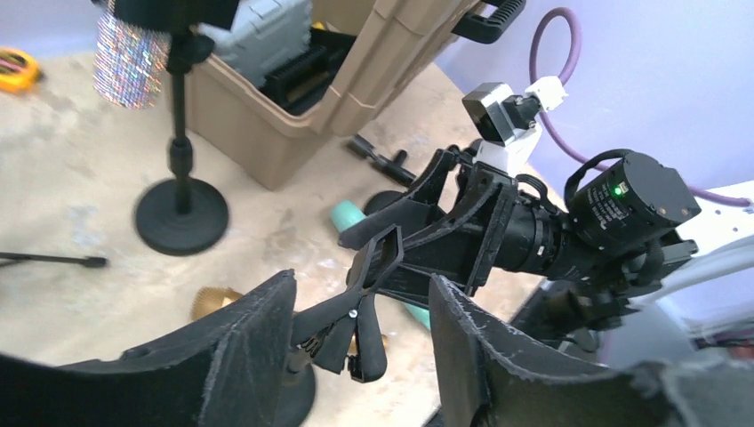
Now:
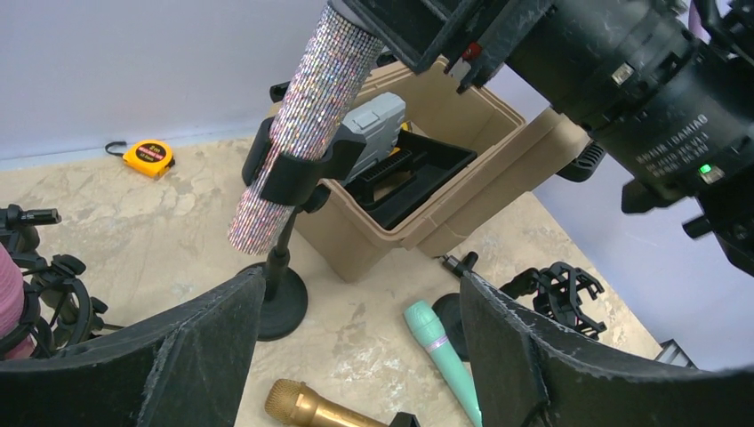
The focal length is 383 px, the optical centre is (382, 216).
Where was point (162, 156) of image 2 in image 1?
[22, 67]
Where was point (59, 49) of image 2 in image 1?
out of view
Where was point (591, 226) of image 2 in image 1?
hidden
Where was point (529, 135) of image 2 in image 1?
out of view
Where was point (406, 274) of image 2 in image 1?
[334, 177]
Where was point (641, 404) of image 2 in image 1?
on the gripper
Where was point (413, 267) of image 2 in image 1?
[341, 170]
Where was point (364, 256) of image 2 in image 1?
[279, 153]
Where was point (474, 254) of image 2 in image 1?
[403, 152]
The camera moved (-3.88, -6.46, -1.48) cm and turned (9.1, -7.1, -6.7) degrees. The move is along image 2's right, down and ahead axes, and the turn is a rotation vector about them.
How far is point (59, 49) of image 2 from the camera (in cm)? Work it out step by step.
Same point in image 1: out of view, so can't triangulate
Depth by eye ≈ 45.7 cm
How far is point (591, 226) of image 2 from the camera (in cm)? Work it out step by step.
Same point in image 1: hidden, so can't triangulate
Depth by eye ≈ 84.0 cm
